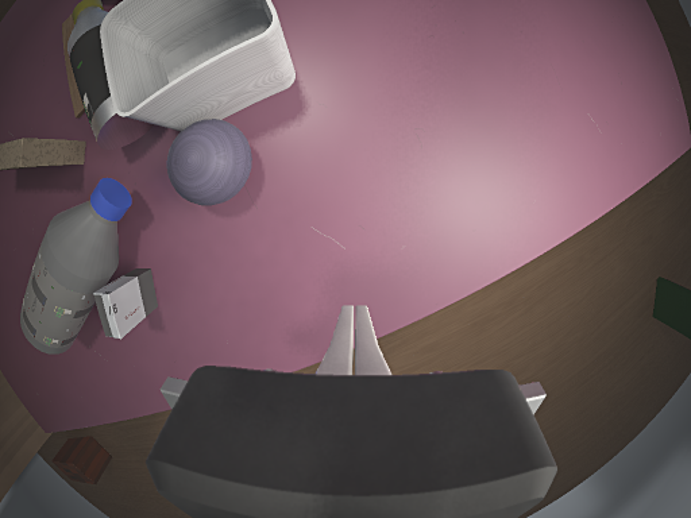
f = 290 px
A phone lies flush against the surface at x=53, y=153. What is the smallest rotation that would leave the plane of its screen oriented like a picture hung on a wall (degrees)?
about 0°

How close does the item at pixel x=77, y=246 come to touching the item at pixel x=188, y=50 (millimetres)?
about 57 millimeters

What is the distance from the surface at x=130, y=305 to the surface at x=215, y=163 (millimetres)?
about 127 millimeters

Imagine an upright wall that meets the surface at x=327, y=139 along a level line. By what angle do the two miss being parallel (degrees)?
about 90°

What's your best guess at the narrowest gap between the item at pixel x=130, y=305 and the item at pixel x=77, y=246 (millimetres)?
about 5 millimeters

